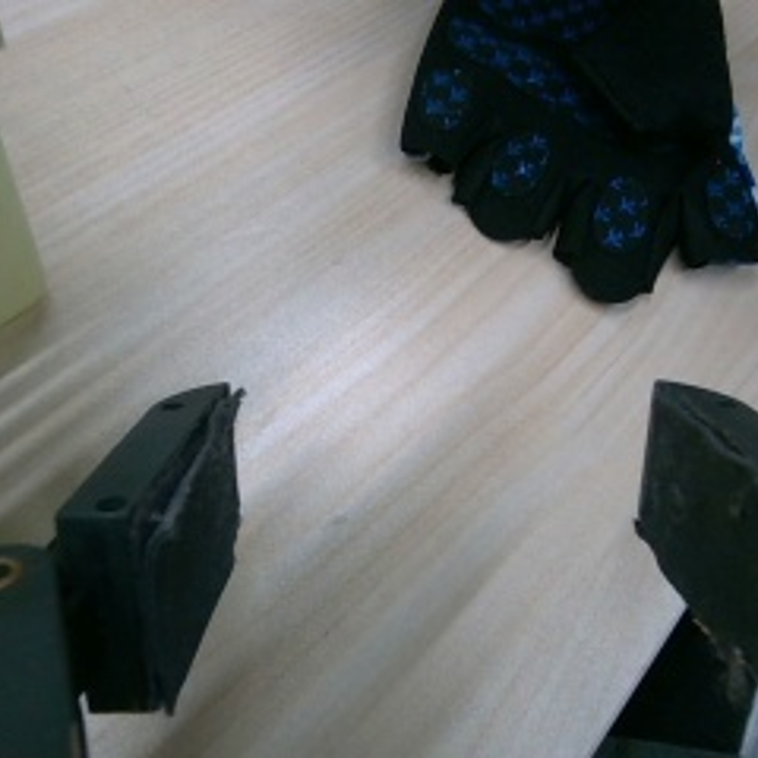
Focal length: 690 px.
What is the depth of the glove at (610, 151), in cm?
17.8
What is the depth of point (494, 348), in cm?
14.6
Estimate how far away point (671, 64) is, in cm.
17.8
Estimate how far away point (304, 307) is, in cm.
14.1
